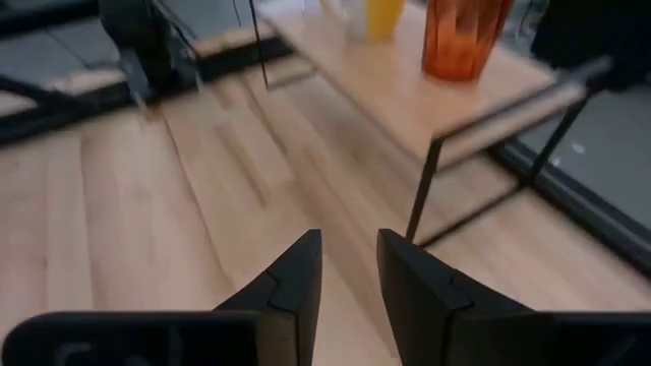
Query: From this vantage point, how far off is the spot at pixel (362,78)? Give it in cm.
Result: 35.7
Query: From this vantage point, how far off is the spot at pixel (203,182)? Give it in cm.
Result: 46.6
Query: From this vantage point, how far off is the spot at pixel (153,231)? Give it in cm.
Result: 41.6
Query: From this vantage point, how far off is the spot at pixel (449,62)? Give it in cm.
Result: 32.6
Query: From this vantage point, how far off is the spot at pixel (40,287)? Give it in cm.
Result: 37.2
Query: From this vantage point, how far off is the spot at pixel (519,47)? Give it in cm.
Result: 212.5
